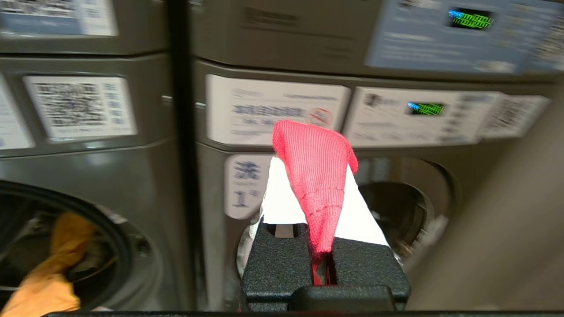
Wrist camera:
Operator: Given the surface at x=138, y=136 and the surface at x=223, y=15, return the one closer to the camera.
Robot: The nearer one is the surface at x=223, y=15.
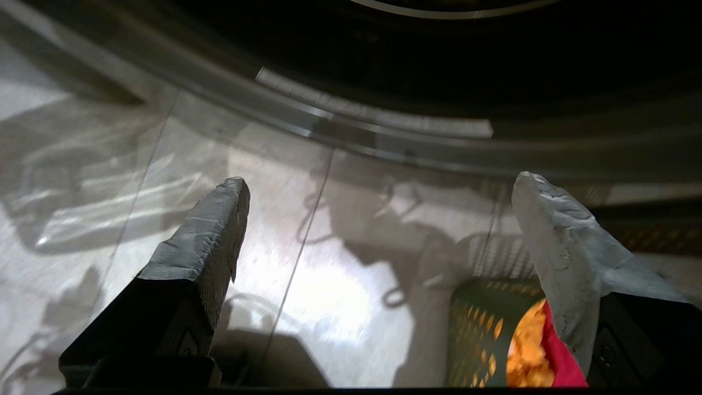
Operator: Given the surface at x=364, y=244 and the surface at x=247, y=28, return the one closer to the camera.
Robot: The nearer one is the surface at x=247, y=28.
